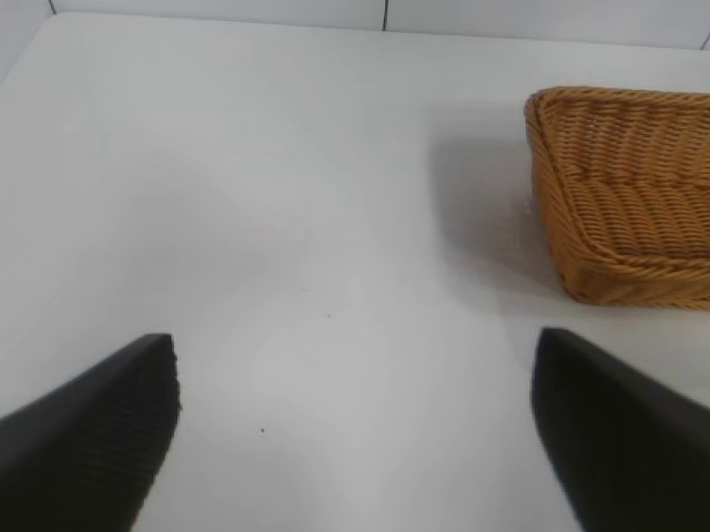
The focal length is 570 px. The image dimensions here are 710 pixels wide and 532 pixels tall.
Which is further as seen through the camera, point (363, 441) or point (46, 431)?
point (363, 441)

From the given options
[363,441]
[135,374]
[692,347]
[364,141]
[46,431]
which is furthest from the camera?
[364,141]

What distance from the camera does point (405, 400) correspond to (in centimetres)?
39.3

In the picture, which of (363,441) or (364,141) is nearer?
(363,441)

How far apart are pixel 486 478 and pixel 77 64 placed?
0.569 metres

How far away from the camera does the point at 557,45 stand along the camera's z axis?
0.696 m

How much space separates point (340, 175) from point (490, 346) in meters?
0.211

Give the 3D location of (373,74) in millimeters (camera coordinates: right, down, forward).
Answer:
(13, -195, 636)

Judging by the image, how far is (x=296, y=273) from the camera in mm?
457

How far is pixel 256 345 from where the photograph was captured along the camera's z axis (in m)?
0.414

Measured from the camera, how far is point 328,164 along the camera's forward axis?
21.25 inches

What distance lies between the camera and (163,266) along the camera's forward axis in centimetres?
45.3

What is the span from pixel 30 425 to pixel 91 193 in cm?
46.3

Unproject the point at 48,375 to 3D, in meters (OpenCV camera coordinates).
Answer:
(-0.212, 0.084, 0.390)

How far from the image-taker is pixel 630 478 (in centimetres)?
8.7

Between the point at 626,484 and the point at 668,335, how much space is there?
402 mm

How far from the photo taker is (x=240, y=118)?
57.4 centimetres

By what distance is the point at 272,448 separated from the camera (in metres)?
0.367

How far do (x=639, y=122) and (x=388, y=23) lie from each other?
0.325 metres

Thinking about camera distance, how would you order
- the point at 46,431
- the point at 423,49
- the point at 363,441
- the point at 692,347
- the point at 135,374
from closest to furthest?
the point at 46,431 < the point at 135,374 < the point at 363,441 < the point at 692,347 < the point at 423,49

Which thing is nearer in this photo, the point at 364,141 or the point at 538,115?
the point at 538,115

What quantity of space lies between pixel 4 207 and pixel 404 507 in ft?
1.307

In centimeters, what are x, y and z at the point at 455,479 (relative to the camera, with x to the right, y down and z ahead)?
(5.9, 14.4, 36.2)
